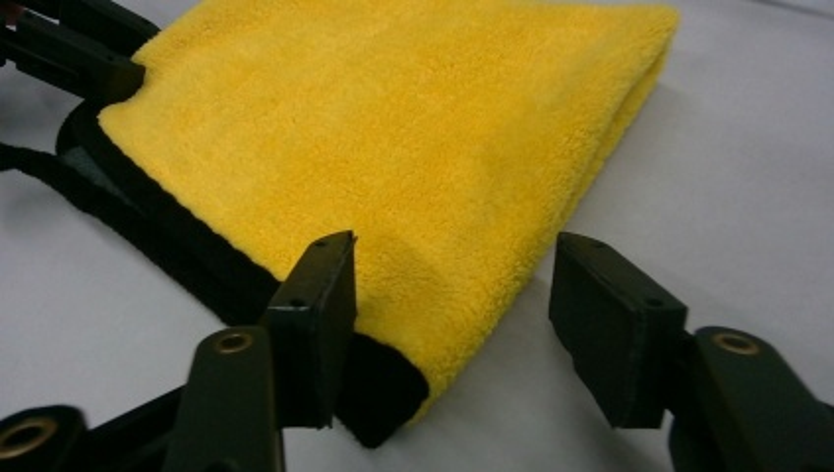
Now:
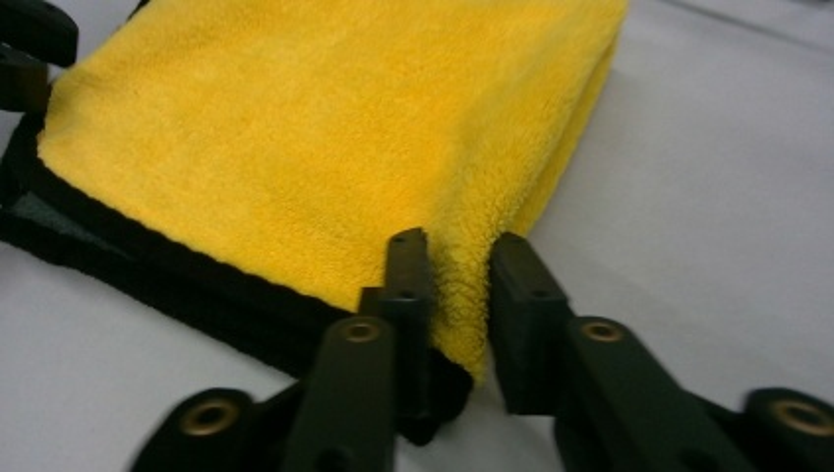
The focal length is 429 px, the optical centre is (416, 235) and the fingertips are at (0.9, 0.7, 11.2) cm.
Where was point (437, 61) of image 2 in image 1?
[469, 60]
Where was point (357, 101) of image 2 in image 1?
[381, 92]
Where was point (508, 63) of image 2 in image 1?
[541, 76]
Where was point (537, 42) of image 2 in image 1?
[574, 58]
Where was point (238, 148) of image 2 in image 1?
[262, 127]
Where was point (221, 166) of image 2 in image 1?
[243, 141]
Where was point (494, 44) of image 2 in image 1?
[531, 51]
